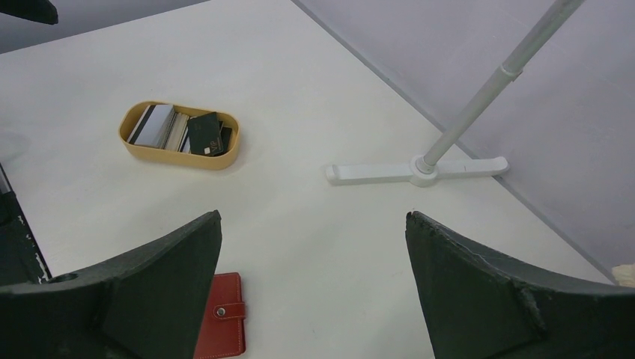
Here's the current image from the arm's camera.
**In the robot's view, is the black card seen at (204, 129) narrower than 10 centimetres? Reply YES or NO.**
YES

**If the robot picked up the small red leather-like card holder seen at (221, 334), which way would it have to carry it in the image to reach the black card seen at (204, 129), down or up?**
Up

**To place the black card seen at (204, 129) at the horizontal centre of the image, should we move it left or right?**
Right

